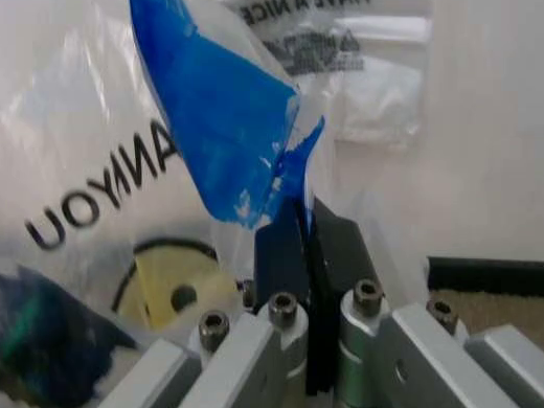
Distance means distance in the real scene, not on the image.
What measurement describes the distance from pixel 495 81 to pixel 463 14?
0.077 m

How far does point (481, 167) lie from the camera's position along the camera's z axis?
45.1 cm

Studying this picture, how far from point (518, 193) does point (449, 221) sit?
0.087 metres

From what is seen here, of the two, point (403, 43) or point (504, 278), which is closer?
point (403, 43)

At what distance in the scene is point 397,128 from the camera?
0.386 meters

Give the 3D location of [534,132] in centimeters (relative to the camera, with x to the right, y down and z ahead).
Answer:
(32.0, -6.6, 41.9)

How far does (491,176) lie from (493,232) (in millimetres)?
75

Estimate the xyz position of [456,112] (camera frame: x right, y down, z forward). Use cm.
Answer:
(22.7, -8.5, 42.3)

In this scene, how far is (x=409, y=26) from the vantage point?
0.356 m

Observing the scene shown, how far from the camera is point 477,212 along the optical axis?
0.483m

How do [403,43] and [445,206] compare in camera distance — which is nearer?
[403,43]

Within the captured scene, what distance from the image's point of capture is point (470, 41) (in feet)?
1.259

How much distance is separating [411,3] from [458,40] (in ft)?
0.236

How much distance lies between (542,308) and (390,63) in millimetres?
386

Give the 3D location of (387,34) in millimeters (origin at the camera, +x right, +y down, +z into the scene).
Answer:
(119, -132, 354)

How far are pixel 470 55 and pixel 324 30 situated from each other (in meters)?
0.170

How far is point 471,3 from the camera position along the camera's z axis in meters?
0.365

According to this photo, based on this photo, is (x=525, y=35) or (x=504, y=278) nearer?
(x=525, y=35)

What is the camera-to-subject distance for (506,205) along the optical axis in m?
0.469

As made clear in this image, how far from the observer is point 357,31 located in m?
0.362

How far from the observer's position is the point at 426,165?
0.466 m
